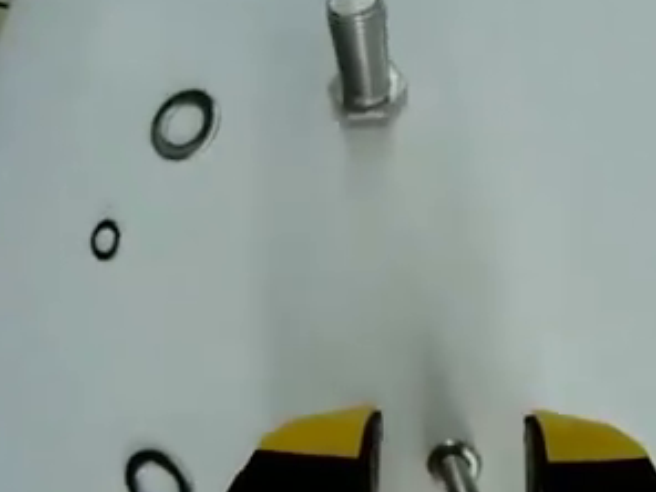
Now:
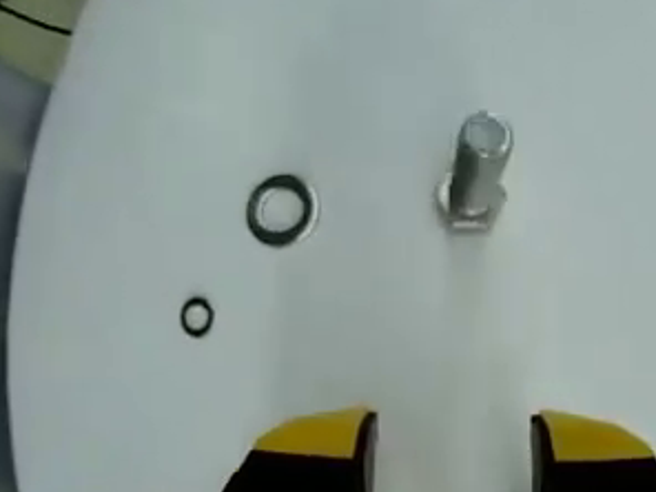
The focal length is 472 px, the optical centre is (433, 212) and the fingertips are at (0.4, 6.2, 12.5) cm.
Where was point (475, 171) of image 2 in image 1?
[352, 44]
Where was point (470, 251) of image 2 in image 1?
[374, 147]
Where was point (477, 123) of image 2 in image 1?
out of view
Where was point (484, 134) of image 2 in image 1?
out of view
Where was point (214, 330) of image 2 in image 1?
[121, 252]
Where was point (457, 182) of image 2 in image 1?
[346, 69]
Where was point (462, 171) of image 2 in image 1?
[342, 49]
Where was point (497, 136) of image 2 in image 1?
out of view
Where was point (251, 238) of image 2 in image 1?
[154, 153]
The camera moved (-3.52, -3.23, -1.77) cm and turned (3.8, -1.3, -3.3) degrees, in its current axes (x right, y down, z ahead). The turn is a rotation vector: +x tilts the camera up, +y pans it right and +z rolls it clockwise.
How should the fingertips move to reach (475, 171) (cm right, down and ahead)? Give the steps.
Same point in image 1: (352, 44)
Lens distortion: small
Without the rotation = (352, 44) rotated by (-3.8, 1.3, 3.3) degrees = (373, 75)
Parallax in x = 373 - 475 = -102 px
Pixels from centre = 373 - 433 = -60 px
Depth = (focal length * move right - pixels from centre * move ahead) / parallax = (472 * (-3.52) - (-60) * (-1.77)) / (-102) = (-1661.44 - 106.2) / (-102) = -1767.64 / (-102) = 17.3 cm
Right of the camera = (x - centre x) * depth / focal length = (475 - 433) * 17.3 / 472 = 1.5 cm
Down from the camera = (y - centre y) * depth / focal length = (171 - 212) * 17.3 / 472 = -1.5 cm
Offset = (right, down, depth) - fingertips = (1.5, -1.5, 17.3) - (0.4, 6.2, 12.5) = (1.1, -7.7, 4.8) cm
Between the fingers? no
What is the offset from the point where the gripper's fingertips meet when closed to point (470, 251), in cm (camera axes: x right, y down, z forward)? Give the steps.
Same point in image 1: (374, 147)
Lens distortion: small
Without the rotation = (374, 147) rotated by (-3.8, 1.3, 3.3) degrees = (388, 176)
Parallax in x = 388 - 470 = -82 px
Pixels from centre = 388 - 433 = -45 px
Depth = (focal length * move right - pixels from centre * move ahead) / parallax = (472 * (-3.52) - (-45) * (-1.77)) / (-82) = (-1661.44 - 79.65) / (-82) = -1741.09 / (-82) = 21.2 cm
Right of the camera = (x - centre x) * depth / focal length = (470 - 433) * 21.2 / 472 = 1.7 cm
Down from the camera = (y - centre y) * depth / focal length = (251 - 212) * 21.2 / 472 = 1.8 cm
Offset = (right, down, depth) - fingertips = (1.7, 1.8, 21.2) - (0.4, 6.2, 12.5) = (1.3, -4.4, 8.7) cm
Between the fingers? no
